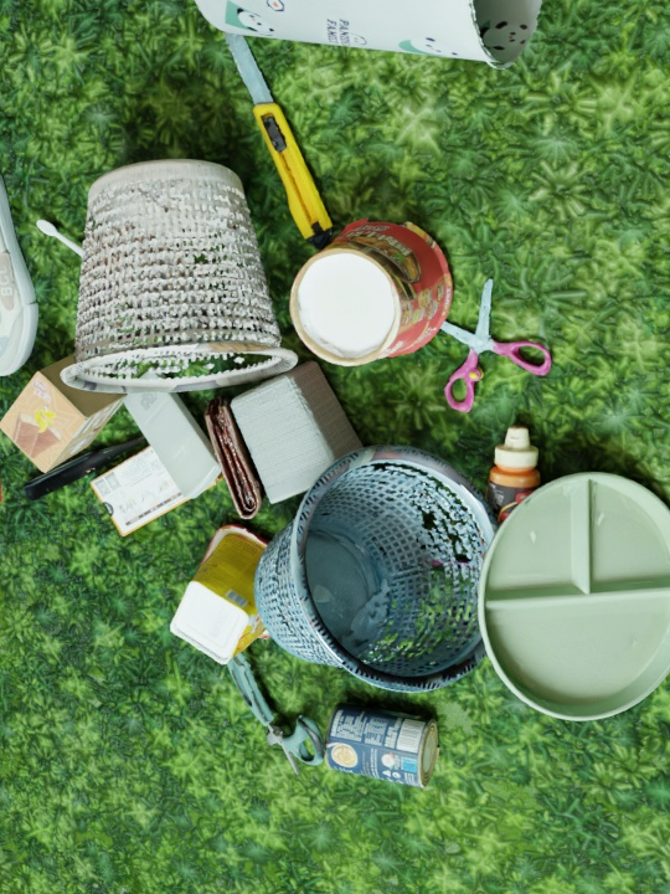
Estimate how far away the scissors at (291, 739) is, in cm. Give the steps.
Opposite edges: (230, 659), (320, 764)
Physical span across the view ≈ 15.7 cm
Apparent span = √((320 − 230)² + (764 − 659)²) = 138 px
Focal length ≈ 1140 px
Distance from the camera = focal length × physical span / apparent span = 1140 × 15.7 / 138 = 129.7 cm
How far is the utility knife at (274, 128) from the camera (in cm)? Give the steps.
Opposite edges: (235, 34), (323, 247)
Physical span across the view ≈ 22.3 cm
Apparent span = √((323 − 235)² + (247 − 34)²) = 230 px
Distance from the camera = focal length × physical span / apparent span = 1140 × 22.3 / 230 = 110.5 cm
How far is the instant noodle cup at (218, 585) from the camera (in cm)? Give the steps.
Opposite edges: (263, 539), (202, 653)
Physical span across the view ≈ 14.1 cm
Apparent span = √((263 − 202)² + (653 − 539)²) = 129 px
Distance from the camera = focal length × physical span / apparent span = 1140 × 14.1 / 129 = 124.6 cm
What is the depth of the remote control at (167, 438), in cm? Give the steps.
Opposite edges: (134, 391), (200, 494)
Physical span across the view ≈ 13.3 cm
Apparent span = √((200 − 134)² + (494 − 391)²) = 122 px
Distance from the camera = focal length × physical span / apparent span = 1140 × 13.3 / 122 = 124.3 cm
